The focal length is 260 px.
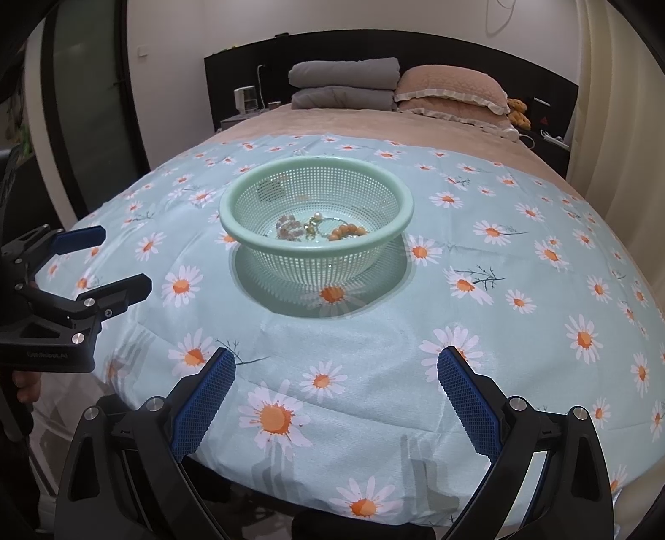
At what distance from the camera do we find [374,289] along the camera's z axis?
26.2 cm

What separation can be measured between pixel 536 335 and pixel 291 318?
0.842 feet

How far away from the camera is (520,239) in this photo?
1.039ft

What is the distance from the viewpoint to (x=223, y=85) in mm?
1691

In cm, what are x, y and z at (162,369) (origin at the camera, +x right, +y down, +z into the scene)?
(-17.2, 9.9, 20.8)

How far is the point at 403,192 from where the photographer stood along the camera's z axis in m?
0.271

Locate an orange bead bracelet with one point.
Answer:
(349, 231)

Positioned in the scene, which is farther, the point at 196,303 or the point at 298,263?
the point at 196,303

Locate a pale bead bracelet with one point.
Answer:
(290,227)

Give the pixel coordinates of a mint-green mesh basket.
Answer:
[250,200]

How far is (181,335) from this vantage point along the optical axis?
0.235 m

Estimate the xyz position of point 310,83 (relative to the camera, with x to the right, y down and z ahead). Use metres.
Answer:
(-0.128, -1.086, 1.221)

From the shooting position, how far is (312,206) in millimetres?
369

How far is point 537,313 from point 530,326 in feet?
0.087

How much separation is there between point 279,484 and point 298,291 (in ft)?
0.601

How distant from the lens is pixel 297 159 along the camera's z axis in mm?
336

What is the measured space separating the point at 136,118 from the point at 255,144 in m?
1.446

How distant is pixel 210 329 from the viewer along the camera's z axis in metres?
0.236

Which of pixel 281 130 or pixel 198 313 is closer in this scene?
pixel 198 313
